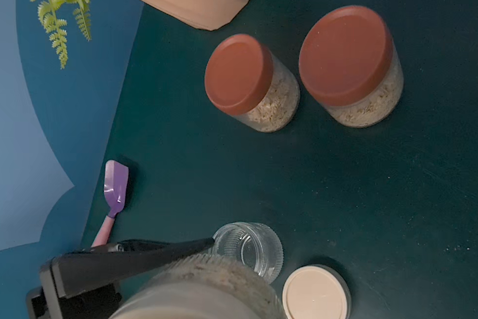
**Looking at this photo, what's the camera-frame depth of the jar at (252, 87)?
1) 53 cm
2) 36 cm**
2

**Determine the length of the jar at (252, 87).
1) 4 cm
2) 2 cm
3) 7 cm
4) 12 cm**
4

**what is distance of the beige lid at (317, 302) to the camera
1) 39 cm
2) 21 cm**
1

